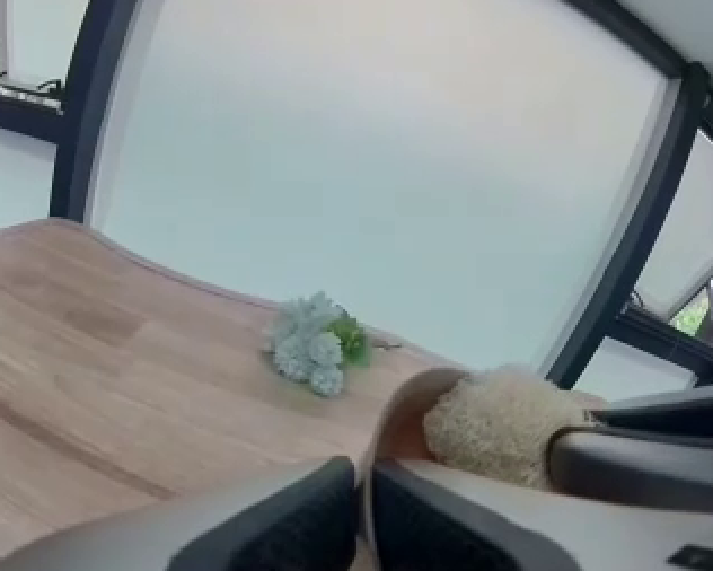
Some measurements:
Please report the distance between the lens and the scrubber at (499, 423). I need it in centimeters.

approximately 11.6 centimeters

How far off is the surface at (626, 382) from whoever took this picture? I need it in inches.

approximately 44.6 inches

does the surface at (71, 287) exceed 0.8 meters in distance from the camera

no

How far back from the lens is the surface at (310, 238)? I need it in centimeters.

approximately 91.4 centimeters

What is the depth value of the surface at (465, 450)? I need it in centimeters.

approximately 12.4 centimeters

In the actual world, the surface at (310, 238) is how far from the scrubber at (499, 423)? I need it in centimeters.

approximately 83.7 centimeters

